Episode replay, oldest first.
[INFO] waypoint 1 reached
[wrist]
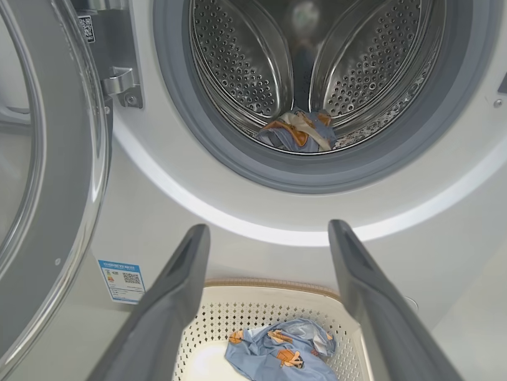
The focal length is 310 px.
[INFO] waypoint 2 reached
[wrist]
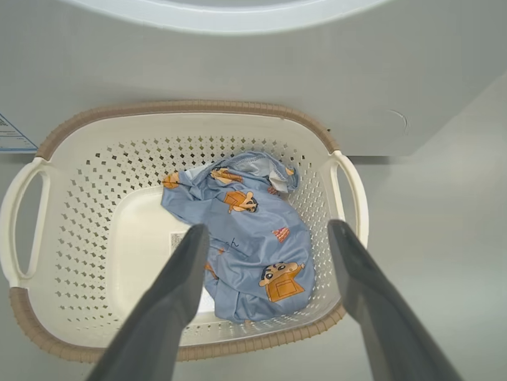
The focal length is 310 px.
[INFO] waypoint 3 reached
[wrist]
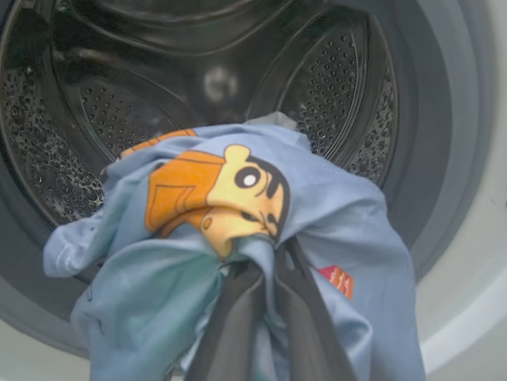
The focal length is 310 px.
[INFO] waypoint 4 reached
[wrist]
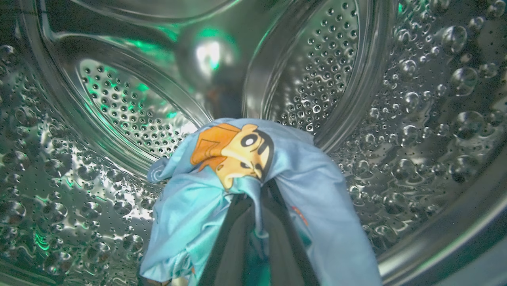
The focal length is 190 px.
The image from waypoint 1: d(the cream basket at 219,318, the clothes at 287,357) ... 4.7 inches
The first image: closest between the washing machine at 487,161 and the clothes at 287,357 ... the washing machine
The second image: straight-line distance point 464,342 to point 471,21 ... 15.2 inches
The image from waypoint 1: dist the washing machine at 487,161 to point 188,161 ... 13.7 inches
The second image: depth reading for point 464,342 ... 15.5 inches
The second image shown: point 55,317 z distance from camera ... 10.4 inches
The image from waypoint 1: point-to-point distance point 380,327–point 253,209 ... 13.6 inches
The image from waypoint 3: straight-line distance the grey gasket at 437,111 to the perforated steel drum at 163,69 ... 13.6 inches
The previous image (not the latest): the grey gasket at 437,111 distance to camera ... 6.1 inches
